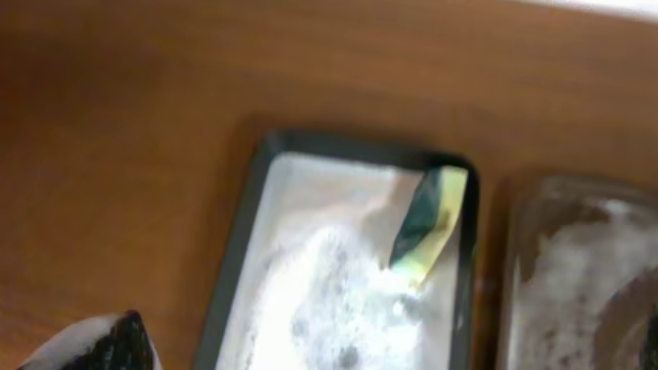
teleop check: sideways distance from claw to the narrow tray @ <316, 144>? Answer in inches. -> left: 2.8
From the fingertips, how far forward (along the gripper axis) is the narrow tray @ <316, 144>? Answer in inches. Digits only. -> 12.9
